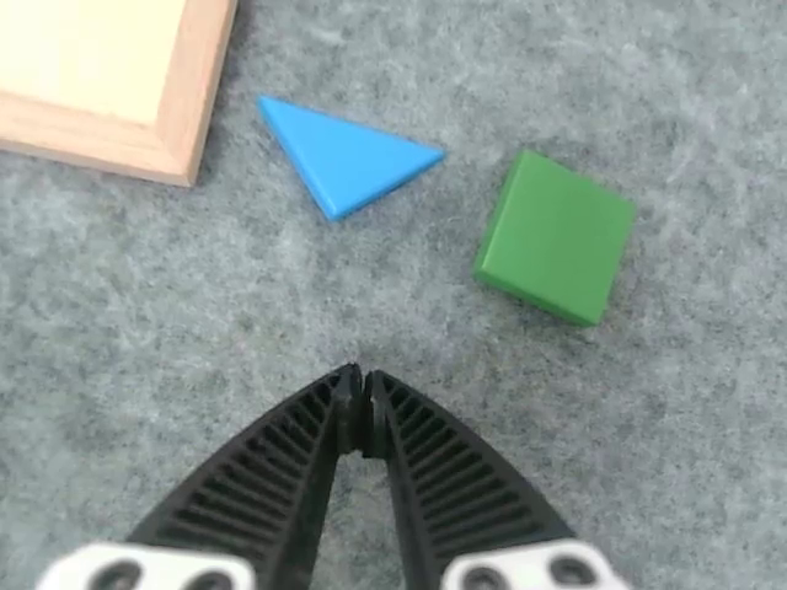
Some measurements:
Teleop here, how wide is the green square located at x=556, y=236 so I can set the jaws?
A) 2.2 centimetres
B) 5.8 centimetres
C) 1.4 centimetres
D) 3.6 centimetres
D)
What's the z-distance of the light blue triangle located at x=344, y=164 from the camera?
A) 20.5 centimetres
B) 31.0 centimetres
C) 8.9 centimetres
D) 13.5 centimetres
D)
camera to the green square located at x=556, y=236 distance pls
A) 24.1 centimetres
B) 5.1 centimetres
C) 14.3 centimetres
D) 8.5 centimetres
C)
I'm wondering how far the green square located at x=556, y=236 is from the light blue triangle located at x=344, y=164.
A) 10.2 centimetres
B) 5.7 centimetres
B)
